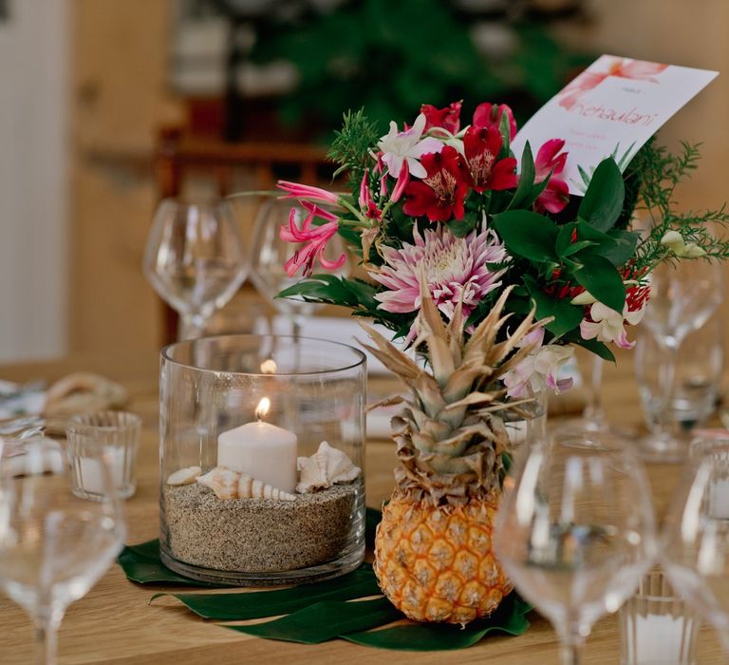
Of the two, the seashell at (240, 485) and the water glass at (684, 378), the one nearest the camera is the seashell.
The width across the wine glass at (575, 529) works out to 3.2 inches.
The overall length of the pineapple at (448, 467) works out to 7.3 inches.
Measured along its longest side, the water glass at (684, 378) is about 4.8 inches.
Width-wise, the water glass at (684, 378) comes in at 3.4 inches.
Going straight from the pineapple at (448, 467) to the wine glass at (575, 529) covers 5.7 inches.
